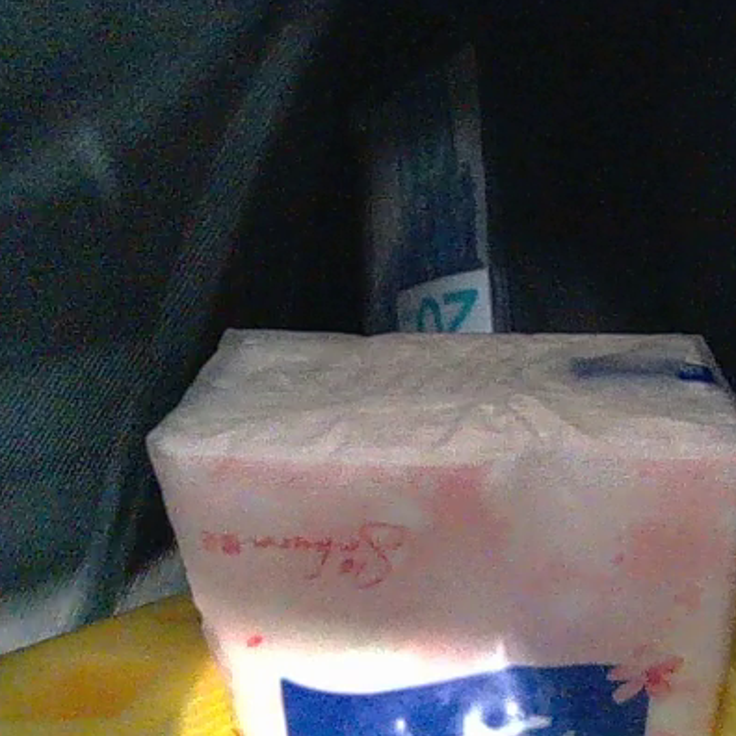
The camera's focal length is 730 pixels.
Give me the in-plane correction for aiming the gripper at the tissue packet.
A. left: 1 millimeter, down: 29 millimeters B. left: 1 millimeter, up: 29 millimeters
Answer: B
